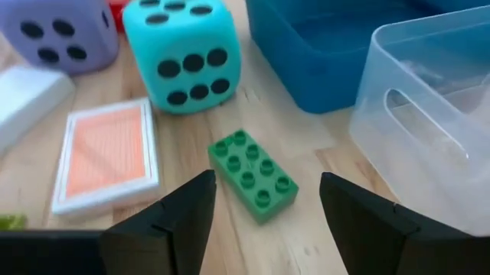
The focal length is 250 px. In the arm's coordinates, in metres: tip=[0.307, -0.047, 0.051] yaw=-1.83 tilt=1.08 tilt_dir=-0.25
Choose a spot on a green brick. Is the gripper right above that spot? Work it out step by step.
Green brick: pixel (264, 186)
Spot straight below the gripper: (264, 237)
Error right in the image ≈ 0.000 m
Error up in the image ≈ 0.026 m
Image right, in the arm's axes = (cos(yaw), sin(yaw)) = (cos(-1.83), sin(-1.83)) = (-0.256, -0.967)
Image up, in the arm's axes = (-sin(yaw), cos(yaw)) = (0.967, -0.256)
Move = error right · image right + error up · image up = 0.000 · (-0.256, -0.967) + 0.026 · (0.967, -0.256) = (0.025, -0.007) m
Target = tip + move = (0.307, -0.047) + (0.025, -0.007) = (0.332, -0.054) m
Length of the move = √(0.025² + (-0.007)²) = 0.026 m
Lined up (within 0.02 m)? 0.026 ≥ 0.02, so no
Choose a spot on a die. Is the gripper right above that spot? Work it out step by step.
Die: pixel (181, 33)
Spot straight below the gripper: (264, 237)
Error right in the image ≈ -0.056 m
Error up in the image ≈ 0.112 m
Image right, in the arm's axes = (cos(yaw), sin(yaw)) = (cos(-1.83), sin(-1.83)) = (-0.256, -0.967)
Image up, in the arm's axes = (-sin(yaw), cos(yaw)) = (0.967, -0.256)
Move = error right · image right + error up · image up = -0.056 · (-0.256, -0.967) + 0.112 · (0.967, -0.256) = (0.123, 0.025) m
Target = tip + move = (0.307, -0.047) + (0.123, 0.025) = (0.430, -0.022) m
Length of the move = √(0.123² + 0.025²) = 0.126 m
Lined up (within 0.02 m)? 0.126 ≥ 0.02, so no
